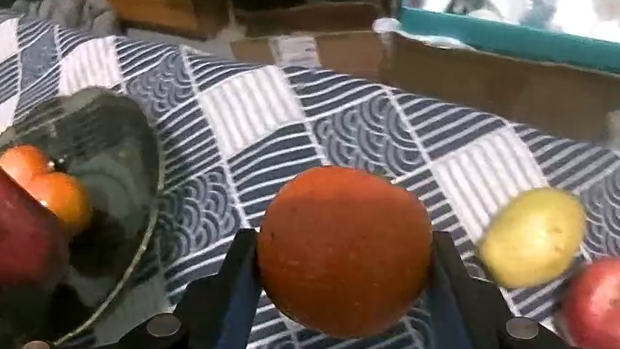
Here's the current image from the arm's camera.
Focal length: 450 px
camera to the yellow-green fruit located at (531,239) distance pls
No need to be exact.
=> approximately 25 centimetres
Tell me the width of the dark orange fruit located at (346,243) in the real world. No need to be exact.
=> approximately 4 centimetres
Which one is farther, camera-wise: the dark orange fruit located at (346,243) or the small red apple located at (611,308)?
=> the small red apple
